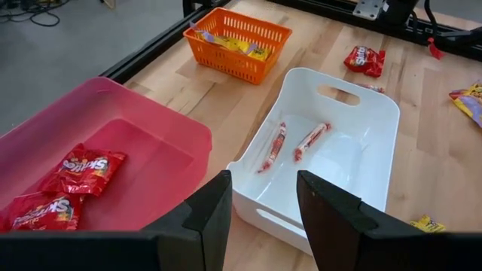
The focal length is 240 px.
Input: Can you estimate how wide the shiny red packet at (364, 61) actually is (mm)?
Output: 66 mm, roughly.
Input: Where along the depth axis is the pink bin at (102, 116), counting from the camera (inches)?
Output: About 13.3 in from the camera.
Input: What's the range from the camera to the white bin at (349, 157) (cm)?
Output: Somewhere near 32.7 cm.
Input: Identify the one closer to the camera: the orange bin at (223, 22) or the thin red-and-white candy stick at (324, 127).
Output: Closer: the thin red-and-white candy stick
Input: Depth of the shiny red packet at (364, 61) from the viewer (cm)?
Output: That's 43.7 cm.
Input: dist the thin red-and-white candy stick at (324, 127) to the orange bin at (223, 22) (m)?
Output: 0.282 m or so.
